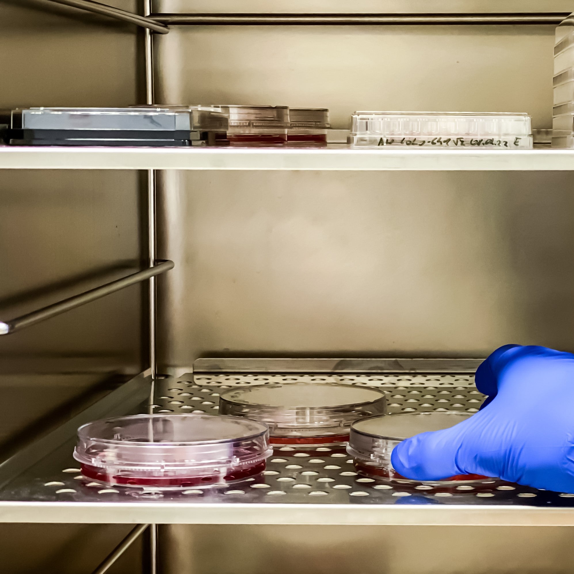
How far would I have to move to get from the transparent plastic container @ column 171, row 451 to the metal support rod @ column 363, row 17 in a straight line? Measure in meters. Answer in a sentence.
The Euclidean distance from the transparent plastic container @ column 171, row 451 to the metal support rod @ column 363, row 17 measures 0.390 meters.
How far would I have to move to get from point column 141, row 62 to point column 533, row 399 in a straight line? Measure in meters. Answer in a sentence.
The Euclidean distance from point column 141, row 62 to point column 533, row 399 measures 0.426 meters.
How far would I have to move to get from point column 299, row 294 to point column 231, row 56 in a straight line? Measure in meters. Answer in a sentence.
The Euclidean distance from point column 299, row 294 to point column 231, row 56 measures 0.182 meters.
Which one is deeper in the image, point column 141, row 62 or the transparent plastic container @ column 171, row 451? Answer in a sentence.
In terms of distance to the camera, between the transparent plastic container @ column 171, row 451 and point column 141, row 62 the larger belongs to point column 141, row 62.
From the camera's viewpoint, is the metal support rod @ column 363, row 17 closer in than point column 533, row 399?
no
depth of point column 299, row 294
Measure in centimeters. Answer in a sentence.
The depth of point column 299, row 294 is 94.0 centimeters.
